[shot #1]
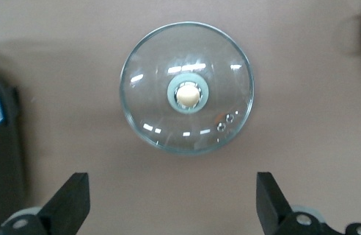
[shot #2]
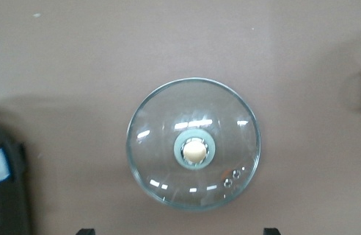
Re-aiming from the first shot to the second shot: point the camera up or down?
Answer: Up.
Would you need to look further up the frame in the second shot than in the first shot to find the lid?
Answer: No.
